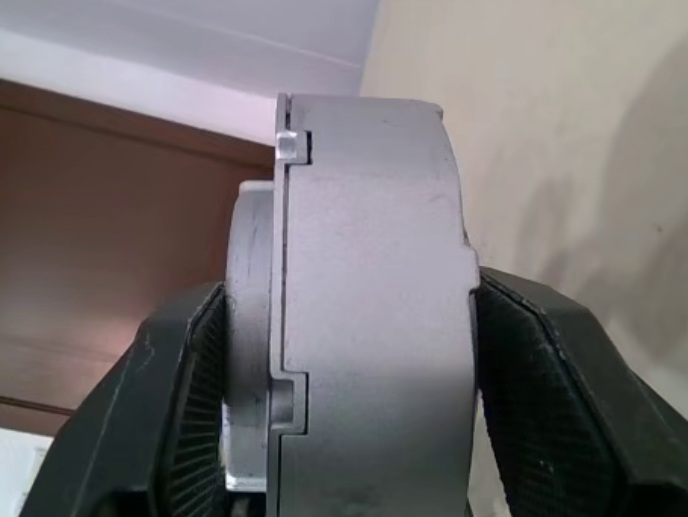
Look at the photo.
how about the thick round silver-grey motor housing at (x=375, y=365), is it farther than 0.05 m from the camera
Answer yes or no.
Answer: yes
